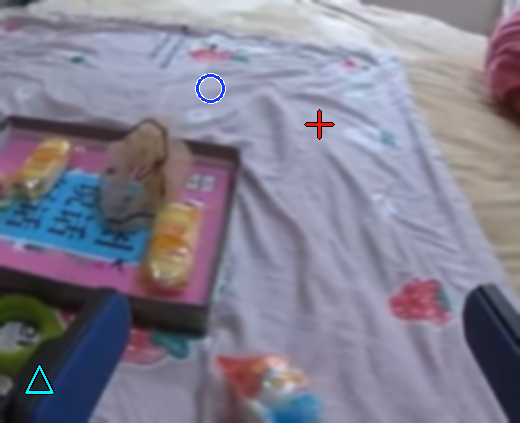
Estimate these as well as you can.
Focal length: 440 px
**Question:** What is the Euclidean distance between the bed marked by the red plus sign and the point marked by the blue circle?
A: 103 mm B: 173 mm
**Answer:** B

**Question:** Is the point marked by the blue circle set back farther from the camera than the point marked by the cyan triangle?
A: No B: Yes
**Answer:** B

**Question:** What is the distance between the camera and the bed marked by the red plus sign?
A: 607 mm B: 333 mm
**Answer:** A

